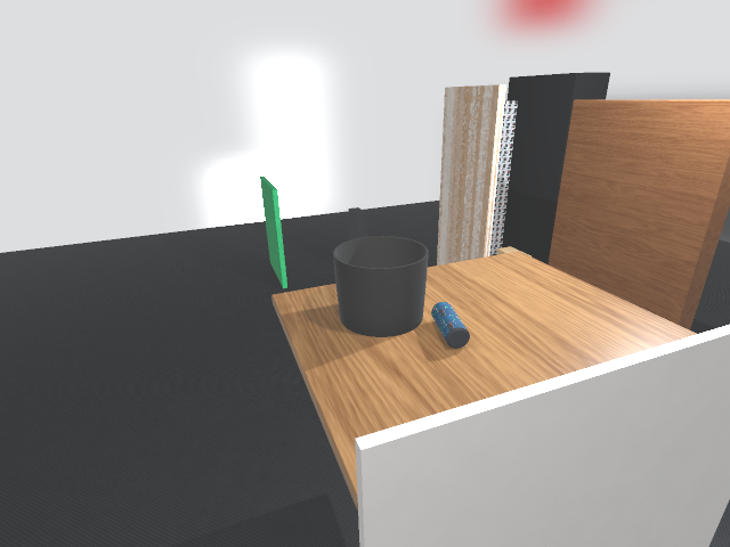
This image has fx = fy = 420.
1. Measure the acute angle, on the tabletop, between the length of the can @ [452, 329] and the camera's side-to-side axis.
83°
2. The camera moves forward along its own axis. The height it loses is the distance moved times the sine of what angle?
23°
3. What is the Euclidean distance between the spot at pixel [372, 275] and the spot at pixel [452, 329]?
21.0 centimeters
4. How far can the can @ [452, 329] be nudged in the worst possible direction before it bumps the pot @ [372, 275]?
2.0 centimeters
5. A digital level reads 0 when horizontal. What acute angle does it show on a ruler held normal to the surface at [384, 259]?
2°
